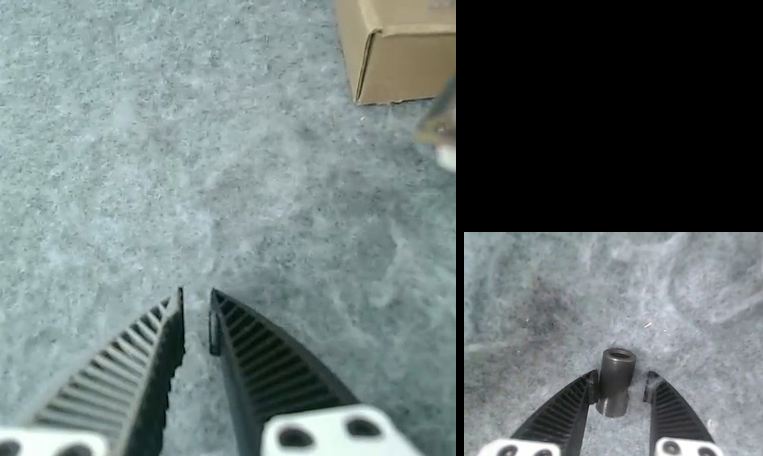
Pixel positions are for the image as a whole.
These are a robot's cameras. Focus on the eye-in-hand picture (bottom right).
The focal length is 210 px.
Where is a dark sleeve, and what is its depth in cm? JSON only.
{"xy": [616, 369], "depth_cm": 11.0}
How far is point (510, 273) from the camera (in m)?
0.12
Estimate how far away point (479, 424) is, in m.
0.14
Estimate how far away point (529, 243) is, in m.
0.11
